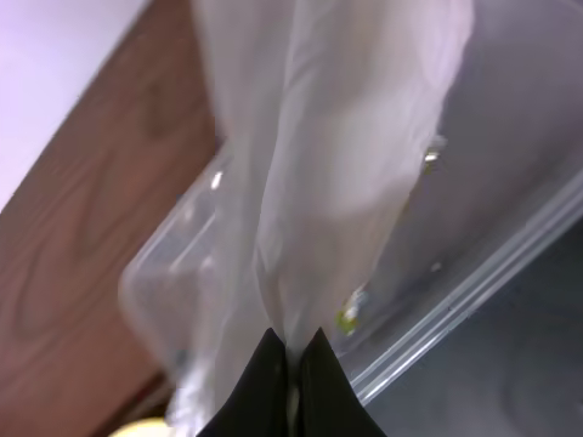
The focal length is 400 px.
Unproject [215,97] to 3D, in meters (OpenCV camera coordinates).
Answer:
(-0.063, -0.100, 0.326)

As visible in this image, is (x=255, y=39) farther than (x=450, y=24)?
Yes

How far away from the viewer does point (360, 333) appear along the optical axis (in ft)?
0.90

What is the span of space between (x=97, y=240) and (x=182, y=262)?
0.16m

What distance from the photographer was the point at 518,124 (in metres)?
0.25

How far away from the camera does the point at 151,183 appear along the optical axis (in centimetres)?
34.2

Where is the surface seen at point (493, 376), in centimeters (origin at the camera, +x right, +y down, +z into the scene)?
(12.7, 9.9, 24.6)

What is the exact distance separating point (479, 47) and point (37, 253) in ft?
1.37

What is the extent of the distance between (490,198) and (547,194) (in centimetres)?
3.2

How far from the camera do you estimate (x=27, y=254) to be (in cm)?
38.4

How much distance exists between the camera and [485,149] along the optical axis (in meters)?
0.26

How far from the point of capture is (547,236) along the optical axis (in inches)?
9.49

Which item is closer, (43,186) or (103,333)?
(103,333)

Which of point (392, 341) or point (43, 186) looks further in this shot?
point (43, 186)

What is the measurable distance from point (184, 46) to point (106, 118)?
0.325 feet

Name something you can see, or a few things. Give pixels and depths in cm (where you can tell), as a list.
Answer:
- tub (536, 111): 24.6 cm
- napkin (329, 159)

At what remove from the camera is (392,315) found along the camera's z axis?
26.8 centimetres

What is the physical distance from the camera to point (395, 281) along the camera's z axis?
0.27 meters
